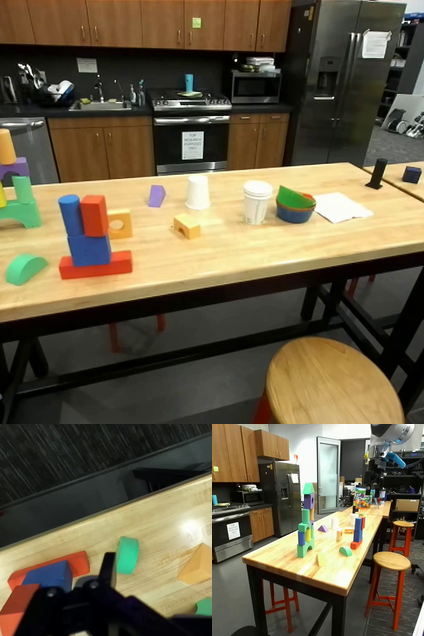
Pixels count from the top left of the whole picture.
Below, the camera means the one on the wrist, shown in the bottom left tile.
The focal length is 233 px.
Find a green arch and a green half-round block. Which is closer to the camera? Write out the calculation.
Green arch: pixel (208, 607), depth ~ 55.0 cm
Green half-round block: pixel (128, 556), depth ~ 47.0 cm
Depths: 47.0 < 55.0
Closer to the camera: green half-round block
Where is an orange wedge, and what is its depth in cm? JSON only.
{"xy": [200, 566], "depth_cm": 49.5}
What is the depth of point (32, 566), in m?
0.470
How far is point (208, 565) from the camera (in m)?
0.508
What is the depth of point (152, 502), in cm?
48.6
